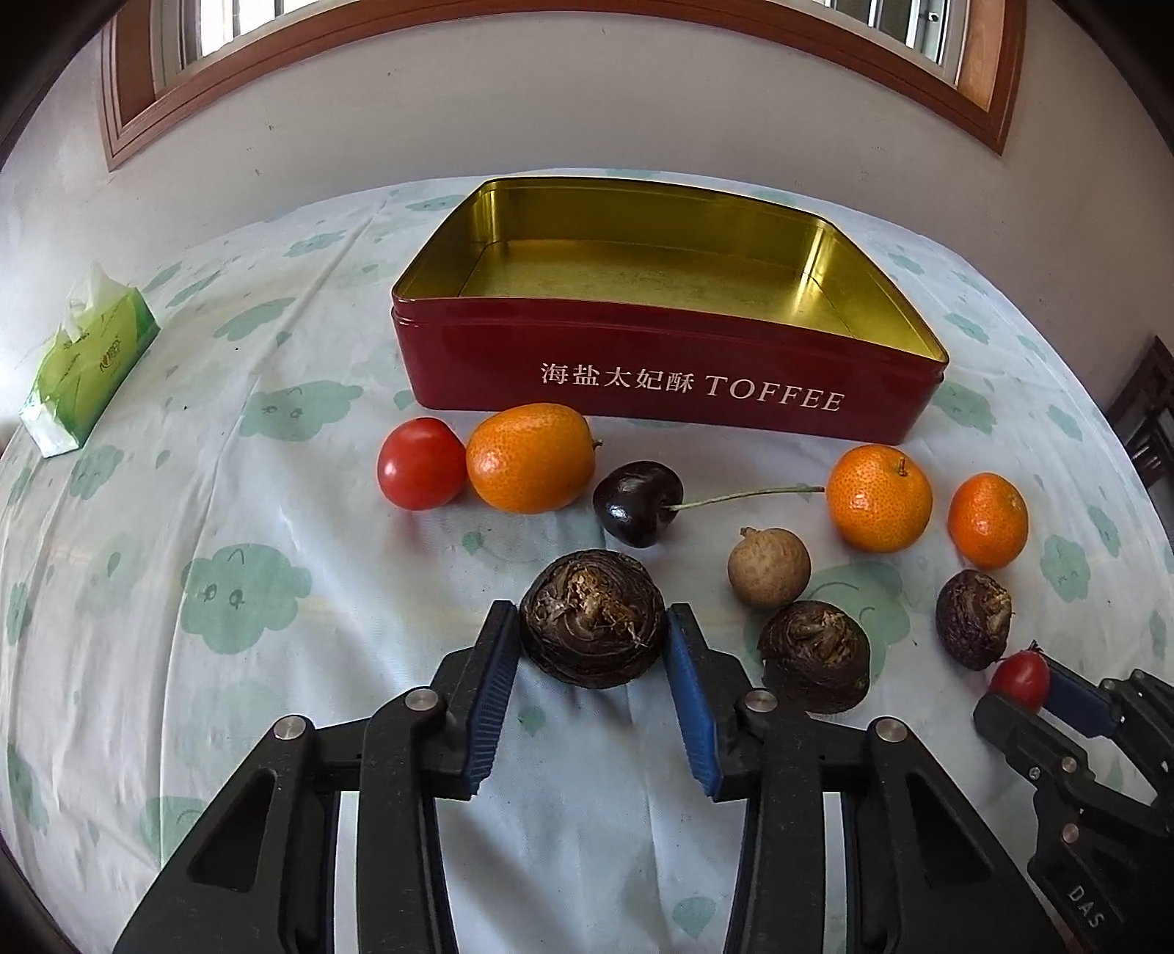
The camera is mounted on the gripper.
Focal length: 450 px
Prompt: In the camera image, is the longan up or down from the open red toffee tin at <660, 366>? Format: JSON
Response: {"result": "down"}

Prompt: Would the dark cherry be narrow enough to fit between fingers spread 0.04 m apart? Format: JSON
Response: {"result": true}

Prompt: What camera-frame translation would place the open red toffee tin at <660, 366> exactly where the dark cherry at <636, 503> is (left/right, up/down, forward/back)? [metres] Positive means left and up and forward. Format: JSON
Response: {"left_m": 0.012, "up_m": -0.049, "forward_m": -0.025}

